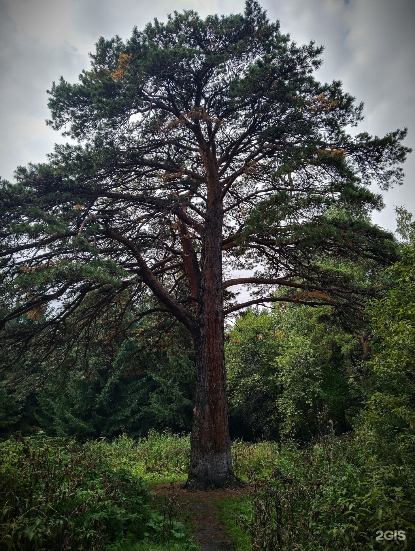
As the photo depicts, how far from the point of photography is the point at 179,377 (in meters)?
22.8

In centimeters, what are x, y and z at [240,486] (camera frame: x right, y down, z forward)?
(63, 408, 693)

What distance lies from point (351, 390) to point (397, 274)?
55.8ft

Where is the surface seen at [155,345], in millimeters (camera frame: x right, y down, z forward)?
(-1519, 2021, 10398)

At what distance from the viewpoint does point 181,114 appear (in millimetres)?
7820

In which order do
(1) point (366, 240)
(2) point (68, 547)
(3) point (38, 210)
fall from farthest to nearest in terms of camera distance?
(1) point (366, 240) → (3) point (38, 210) → (2) point (68, 547)

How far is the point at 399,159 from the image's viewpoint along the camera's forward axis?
7684 millimetres

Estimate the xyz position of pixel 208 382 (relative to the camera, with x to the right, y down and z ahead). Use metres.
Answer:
(0.02, 2.28, 7.62)

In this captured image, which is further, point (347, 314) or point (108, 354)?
point (108, 354)

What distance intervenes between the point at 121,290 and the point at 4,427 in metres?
16.9

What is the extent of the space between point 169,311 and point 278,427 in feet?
44.1

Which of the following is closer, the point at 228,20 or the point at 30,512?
the point at 30,512

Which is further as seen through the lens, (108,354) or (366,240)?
(108,354)

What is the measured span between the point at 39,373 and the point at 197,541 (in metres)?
6.19

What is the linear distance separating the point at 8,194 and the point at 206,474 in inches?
248

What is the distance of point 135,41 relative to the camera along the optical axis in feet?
24.7

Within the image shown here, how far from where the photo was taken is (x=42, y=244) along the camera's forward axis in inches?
245

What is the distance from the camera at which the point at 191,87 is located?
821cm

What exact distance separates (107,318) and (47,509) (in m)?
7.02

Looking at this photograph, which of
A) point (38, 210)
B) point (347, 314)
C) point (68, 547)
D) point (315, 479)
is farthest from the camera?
point (347, 314)

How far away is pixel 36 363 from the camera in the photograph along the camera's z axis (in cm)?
885

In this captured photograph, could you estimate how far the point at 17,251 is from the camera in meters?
6.12

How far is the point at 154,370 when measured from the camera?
10.9 metres
